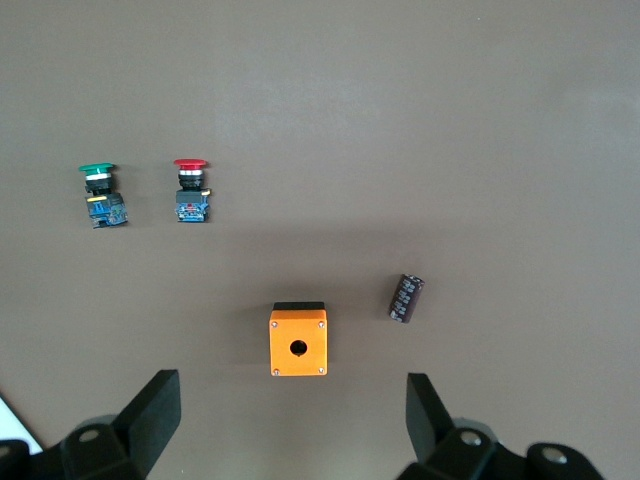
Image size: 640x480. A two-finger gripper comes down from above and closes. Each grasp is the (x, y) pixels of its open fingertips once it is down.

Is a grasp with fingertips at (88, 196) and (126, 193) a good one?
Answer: Yes

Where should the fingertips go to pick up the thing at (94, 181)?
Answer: [[106, 159], [112, 229]]

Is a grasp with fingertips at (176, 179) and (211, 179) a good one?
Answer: Yes

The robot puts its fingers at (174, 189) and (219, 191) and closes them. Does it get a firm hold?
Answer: Yes

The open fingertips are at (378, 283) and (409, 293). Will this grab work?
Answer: No

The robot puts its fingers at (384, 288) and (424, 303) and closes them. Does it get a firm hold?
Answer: Yes

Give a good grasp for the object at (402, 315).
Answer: [[388, 291], [420, 300]]

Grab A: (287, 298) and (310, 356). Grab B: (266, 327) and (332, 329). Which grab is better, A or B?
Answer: B

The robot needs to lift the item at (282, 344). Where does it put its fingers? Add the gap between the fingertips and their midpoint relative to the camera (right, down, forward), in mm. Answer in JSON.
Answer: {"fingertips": [[265, 337], [332, 336]], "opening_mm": 90, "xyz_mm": [-31, 129, 521]}

